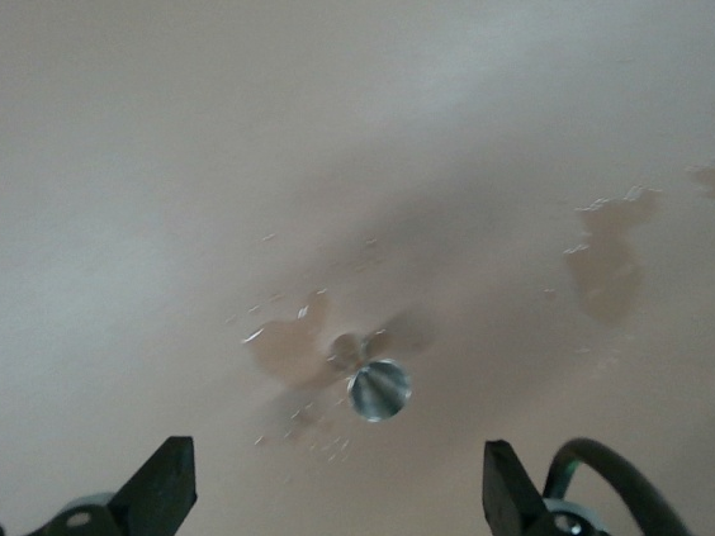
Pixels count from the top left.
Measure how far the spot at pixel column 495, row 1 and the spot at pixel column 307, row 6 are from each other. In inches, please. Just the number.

7.5

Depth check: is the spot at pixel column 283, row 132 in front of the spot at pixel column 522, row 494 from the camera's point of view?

no

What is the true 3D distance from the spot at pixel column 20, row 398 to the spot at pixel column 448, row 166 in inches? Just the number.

17.3

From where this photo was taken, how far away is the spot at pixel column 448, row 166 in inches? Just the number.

19.4

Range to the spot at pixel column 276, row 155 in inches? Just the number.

17.9

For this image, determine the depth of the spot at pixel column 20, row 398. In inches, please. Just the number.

16.6

